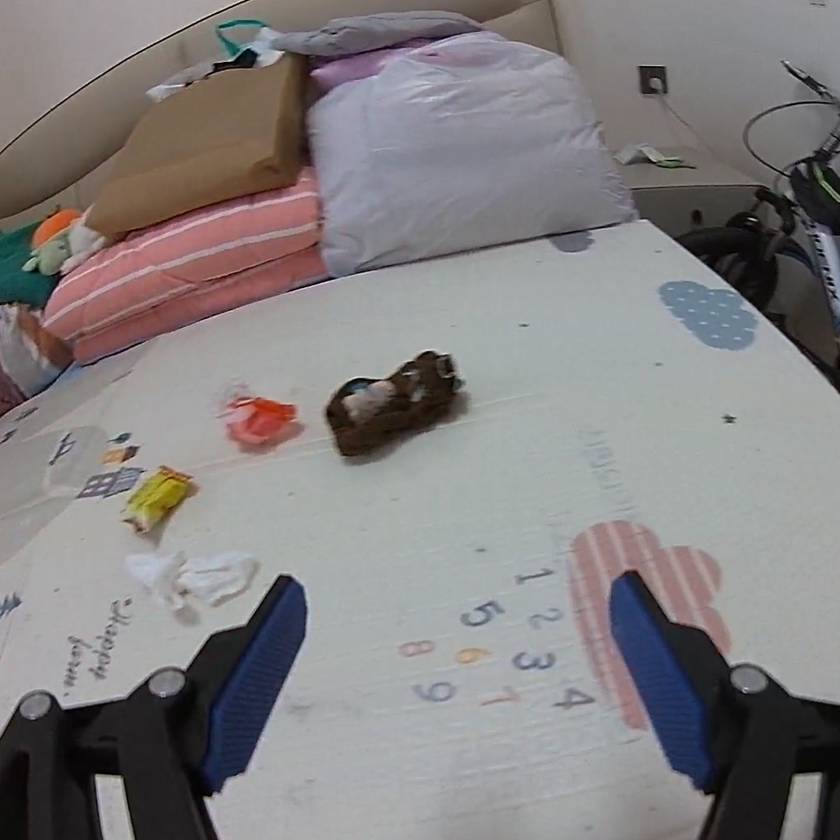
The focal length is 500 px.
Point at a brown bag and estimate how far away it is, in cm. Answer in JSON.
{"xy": [395, 404], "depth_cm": 45.3}
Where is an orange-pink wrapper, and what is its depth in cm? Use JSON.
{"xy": [260, 421], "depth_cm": 46.9}
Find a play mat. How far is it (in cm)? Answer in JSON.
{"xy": [422, 739], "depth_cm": 27.1}
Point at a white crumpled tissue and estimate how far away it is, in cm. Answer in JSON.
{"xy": [193, 576], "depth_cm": 37.2}
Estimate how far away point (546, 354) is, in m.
0.522
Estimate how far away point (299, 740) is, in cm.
27.7
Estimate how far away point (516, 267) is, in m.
0.679
